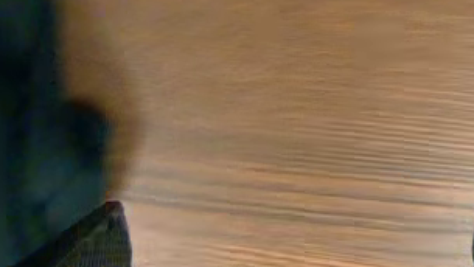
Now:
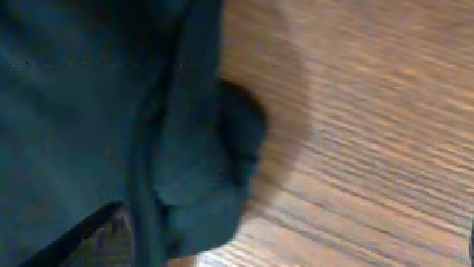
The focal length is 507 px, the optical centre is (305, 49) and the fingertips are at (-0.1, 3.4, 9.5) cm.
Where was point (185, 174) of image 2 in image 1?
[50, 172]
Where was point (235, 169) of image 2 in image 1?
[91, 163]
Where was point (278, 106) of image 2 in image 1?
[117, 110]
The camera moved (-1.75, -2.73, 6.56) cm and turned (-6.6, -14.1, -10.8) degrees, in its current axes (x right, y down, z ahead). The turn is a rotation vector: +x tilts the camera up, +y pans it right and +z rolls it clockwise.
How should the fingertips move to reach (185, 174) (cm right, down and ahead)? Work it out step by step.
Same point in image 1: (50, 172)
Lens distortion: small
Corrected for the turn = (50, 172) rotated by (6.6, 14.1, 10.8) degrees = (183, 70)
Disparity in y = 70 - 174 = -104 px
Pixels from centre = 70 - 49 = 21 px
Depth = (focal length * move down - pixels from centre * move ahead) / disparity = (507 * (-2.73) - 21 * 6.56) / (-104) = (-1384.11 - 137.76) / (-104) = -1521.87 / (-104) = 14.6 cm
Right of the camera = (x - centre x) * depth / focal length = (185 - 305) * 14.6 / 507 = -3.5 cm
Down from the camera = (y - centre y) * depth / focal length = (174 - 49) * 14.6 / 507 = 3.6 cm
From the fingertips = (right, down, depth) - fingertips = (-3.5, 3.6, 14.6) - (-0.1, 3.4, 9.5) = (-3.4, 0.2, 5.1) cm
Would the fingertips close on that exact spot? no
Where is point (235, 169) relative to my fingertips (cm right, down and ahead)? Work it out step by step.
Same point in image 1: (91, 163)
Lens distortion: small
Corrected for the turn = (91, 163) rotated by (6.6, 14.1, 10.8) degrees = (218, 70)
Disparity in y = 70 - 169 = -99 px
Pixels from centre = 70 - 49 = 21 px
Depth = (focal length * move down - pixels from centre * move ahead) / disparity = (507 * (-2.73) - 21 * 6.56) / (-99) = (-1384.11 - 137.76) / (-99) = -1521.87 / (-99) = 15.4 cm
Right of the camera = (x - centre x) * depth / focal length = (235 - 305) * 15.4 / 507 = -2.1 cm
Down from the camera = (y - centre y) * depth / focal length = (169 - 49) * 15.4 / 507 = 3.6 cm
From the fingertips = (right, down, depth) - fingertips = (-2.1, 3.6, 15.4) - (-0.1, 3.4, 9.5) = (-2.0, 0.2, 5.9) cm
Would the fingertips close on that exact spot? no
